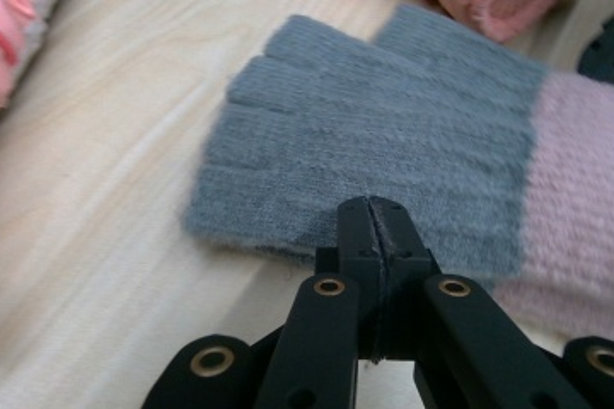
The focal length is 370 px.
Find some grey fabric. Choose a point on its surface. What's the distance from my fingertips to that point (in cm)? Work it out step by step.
Where the fingertips would meet: at (367, 229), depth ≈ 11.4 cm
Grey fabric: at (350, 123), depth ≈ 12.5 cm
Ahead = object depth - fingertip depth = 12.5 - 11.4 = 1.1 cm
Right of the fingertips ≈ -0.5 cm
Down from the fingertips ≈ -3.5 cm
Distance = sqrt(ahead^2 + right^2 + down^2) = sqrt(1.1^2 + (-0.5)^2 + (-3.5)^2) = 3.7 cm
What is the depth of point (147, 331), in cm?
11.0
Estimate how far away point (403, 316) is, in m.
0.08
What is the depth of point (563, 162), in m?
0.12
